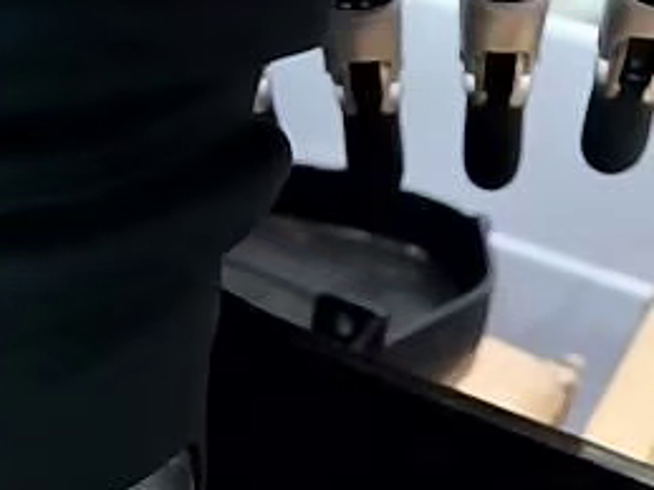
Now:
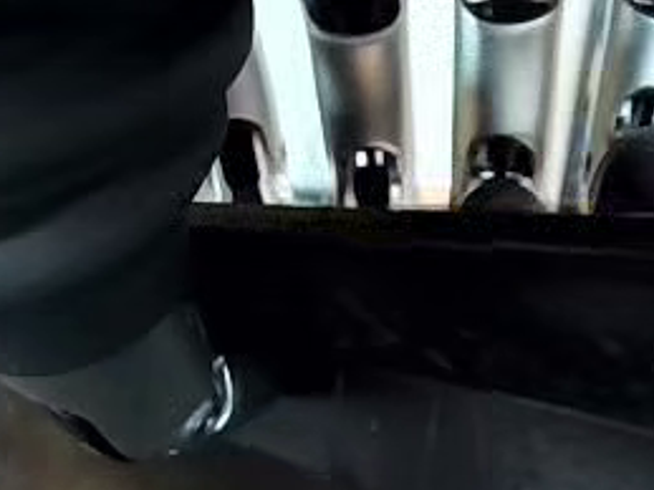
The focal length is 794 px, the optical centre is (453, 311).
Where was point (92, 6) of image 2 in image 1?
on the gripper
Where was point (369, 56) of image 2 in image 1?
moved
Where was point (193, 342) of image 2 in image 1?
on the gripper
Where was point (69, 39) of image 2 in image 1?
on the gripper
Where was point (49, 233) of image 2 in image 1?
on the gripper
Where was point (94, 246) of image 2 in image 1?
on the gripper
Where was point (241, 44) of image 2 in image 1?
on the gripper
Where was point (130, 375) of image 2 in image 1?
on the gripper
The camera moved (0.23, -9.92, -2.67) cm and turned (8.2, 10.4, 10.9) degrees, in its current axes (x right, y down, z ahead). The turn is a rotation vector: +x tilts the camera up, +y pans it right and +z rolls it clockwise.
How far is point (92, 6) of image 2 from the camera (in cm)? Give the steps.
In image 1: it moves with the camera, so can't triangulate
Estimated depth ~ 5.5 cm
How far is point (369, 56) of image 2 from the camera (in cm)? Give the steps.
In image 1: it moved, so can't triangulate
Estimated depth ~ 12.9 cm
